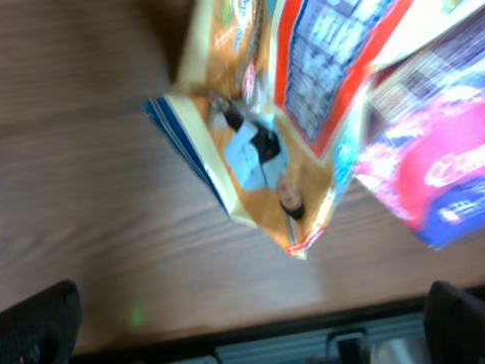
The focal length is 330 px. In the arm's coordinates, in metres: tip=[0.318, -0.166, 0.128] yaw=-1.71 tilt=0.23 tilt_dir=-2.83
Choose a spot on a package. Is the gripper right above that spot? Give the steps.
Package: pixel (258, 115)
Where the gripper would land: (228, 142)
Error right in the image ~ 0.017 m
Error up in the image ~ 0.004 m
Image right, in the arm's axes = (cos(yaw), sin(yaw)) = (cos(-1.71), sin(-1.71)) = (-0.139, -0.990)
Image up, in the arm's axes = (-sin(yaw), cos(yaw)) = (0.990, -0.139)
Move = error right * image right + error up * image up = 0.017 * (-0.139, -0.990) + 0.004 * (0.990, -0.139) = (0.002, -0.017) m
New position = tip + move = (0.318, -0.166) + (0.002, -0.017) = (0.320, -0.183) m
Distance to move = sqrt(0.002**2 + (-0.017)**2) = 0.017 m
Lined up (within 0.02 m)? 0.017 < 0.02, so yes
